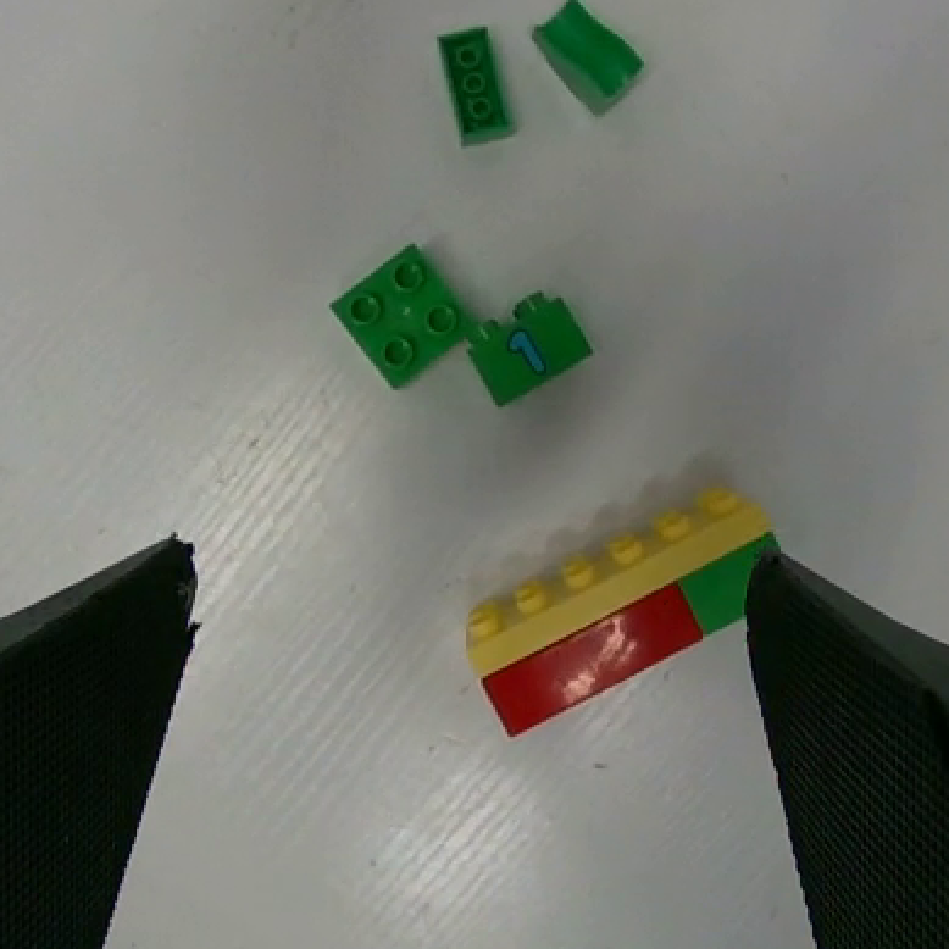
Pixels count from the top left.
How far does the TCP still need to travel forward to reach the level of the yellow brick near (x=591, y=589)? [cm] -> About 6.4 cm, forward only.
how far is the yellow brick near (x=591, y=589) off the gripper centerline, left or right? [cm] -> For the yellow brick near (x=591, y=589): 3.0 cm right.
